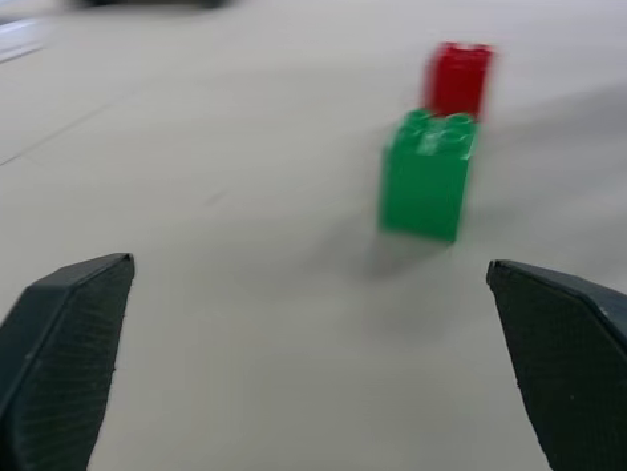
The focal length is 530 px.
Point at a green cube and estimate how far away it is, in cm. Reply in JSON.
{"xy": [428, 153], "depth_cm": 20.1}
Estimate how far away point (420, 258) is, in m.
0.20
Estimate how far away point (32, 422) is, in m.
0.06
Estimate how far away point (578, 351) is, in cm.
7.2
